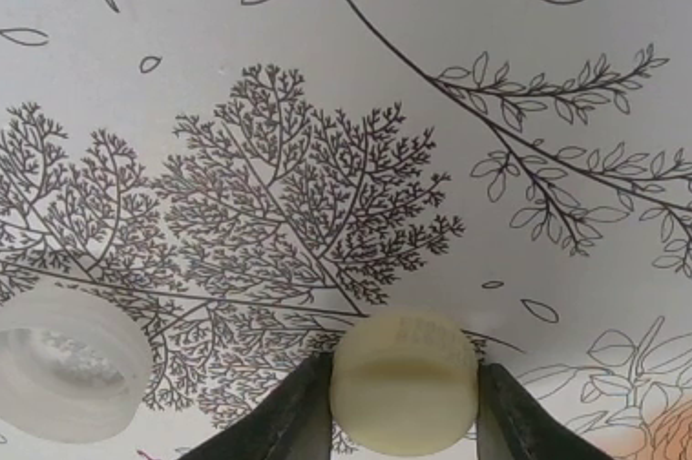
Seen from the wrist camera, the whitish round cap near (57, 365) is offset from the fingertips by 71 millimeters to the left.
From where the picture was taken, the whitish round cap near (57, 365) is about 146 millimeters away.
